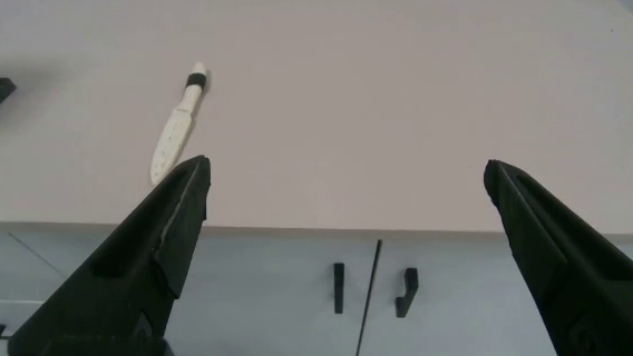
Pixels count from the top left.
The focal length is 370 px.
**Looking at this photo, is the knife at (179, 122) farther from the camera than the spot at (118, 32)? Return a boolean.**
False

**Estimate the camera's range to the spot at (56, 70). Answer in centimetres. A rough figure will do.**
About 48 centimetres.

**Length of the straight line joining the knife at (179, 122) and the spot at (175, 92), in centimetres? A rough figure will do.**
About 6 centimetres, straight-line.

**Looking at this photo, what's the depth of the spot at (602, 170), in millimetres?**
356 millimetres, roughly.

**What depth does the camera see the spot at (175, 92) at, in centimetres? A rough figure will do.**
That's 45 centimetres.

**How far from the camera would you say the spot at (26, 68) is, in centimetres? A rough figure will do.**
49 centimetres from the camera.

